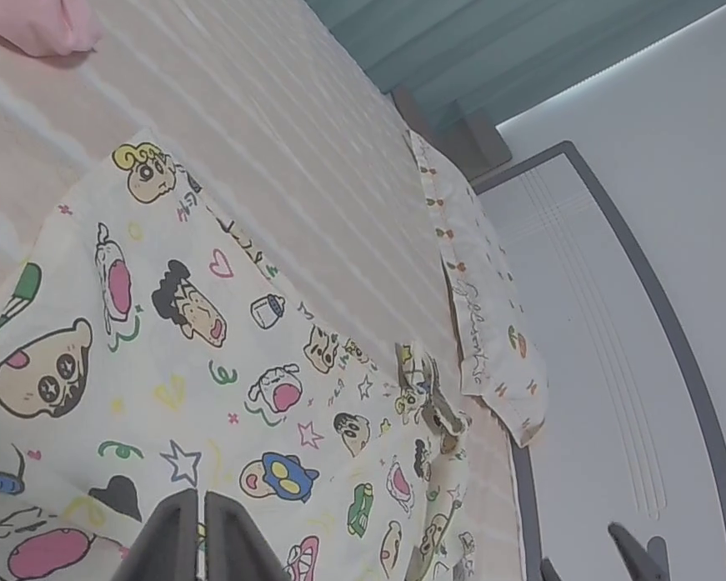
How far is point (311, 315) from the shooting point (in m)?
0.371

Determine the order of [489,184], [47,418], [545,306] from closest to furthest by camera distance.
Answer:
[47,418] < [545,306] < [489,184]

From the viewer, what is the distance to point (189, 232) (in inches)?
10.71

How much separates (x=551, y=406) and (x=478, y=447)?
1.376 feet

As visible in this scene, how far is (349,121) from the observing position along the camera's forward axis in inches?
31.45

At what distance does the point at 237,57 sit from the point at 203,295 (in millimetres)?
355

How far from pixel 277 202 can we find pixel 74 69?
0.222 meters

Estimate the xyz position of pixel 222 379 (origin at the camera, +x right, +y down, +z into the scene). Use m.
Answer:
(-0.084, 0.056, 0.256)

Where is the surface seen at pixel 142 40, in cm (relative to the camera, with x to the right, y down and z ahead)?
(-18.0, -22.6, 31.2)

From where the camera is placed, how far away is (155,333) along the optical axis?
0.220 metres

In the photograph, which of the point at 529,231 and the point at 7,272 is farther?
the point at 529,231

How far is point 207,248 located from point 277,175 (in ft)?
0.566

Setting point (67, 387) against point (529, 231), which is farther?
point (529, 231)

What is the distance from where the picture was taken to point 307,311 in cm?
36.7

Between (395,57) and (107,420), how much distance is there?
1.637 metres

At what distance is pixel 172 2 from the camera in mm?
385

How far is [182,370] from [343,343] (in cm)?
19.4

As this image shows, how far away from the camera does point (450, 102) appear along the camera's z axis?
170.9cm

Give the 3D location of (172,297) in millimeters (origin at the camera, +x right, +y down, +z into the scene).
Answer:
(-112, 5, 242)

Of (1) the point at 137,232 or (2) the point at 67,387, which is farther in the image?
(1) the point at 137,232

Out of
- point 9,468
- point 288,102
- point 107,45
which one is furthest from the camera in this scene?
point 288,102

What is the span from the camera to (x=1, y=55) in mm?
176

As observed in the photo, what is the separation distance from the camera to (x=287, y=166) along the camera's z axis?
0.464 metres
